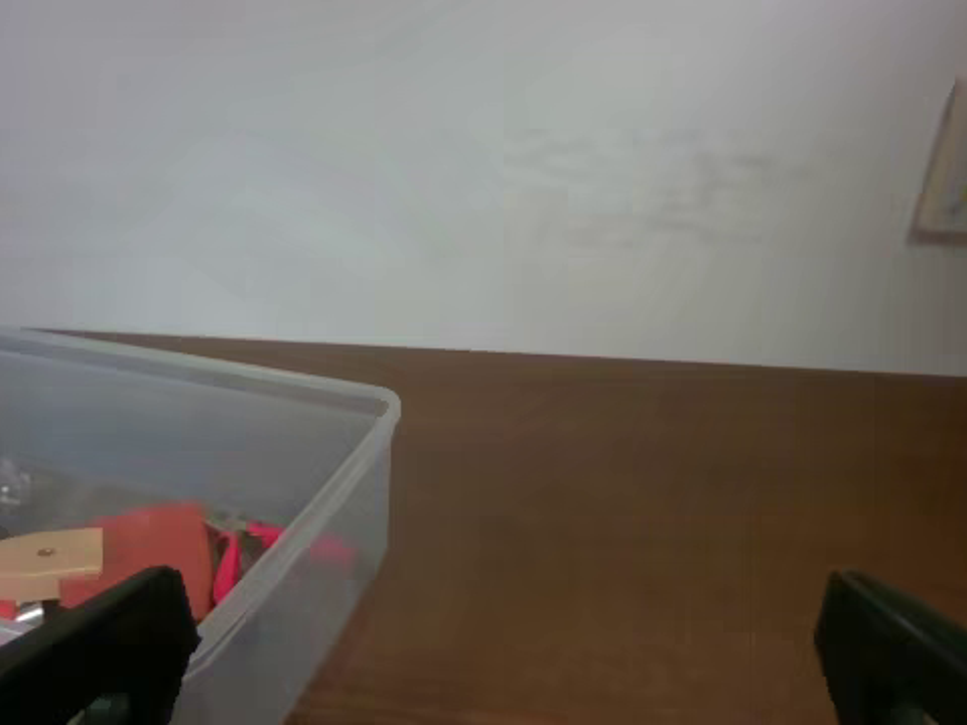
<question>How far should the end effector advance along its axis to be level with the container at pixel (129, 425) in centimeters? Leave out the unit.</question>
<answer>27.1</answer>
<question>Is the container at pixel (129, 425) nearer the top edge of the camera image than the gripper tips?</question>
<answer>yes</answer>
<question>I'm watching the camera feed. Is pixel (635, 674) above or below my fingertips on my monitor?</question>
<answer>below</answer>
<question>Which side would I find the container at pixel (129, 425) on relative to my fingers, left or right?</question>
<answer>left</answer>
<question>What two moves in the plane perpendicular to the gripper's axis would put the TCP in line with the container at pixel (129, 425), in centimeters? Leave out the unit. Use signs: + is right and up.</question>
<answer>(-22.7, -13.0)</answer>
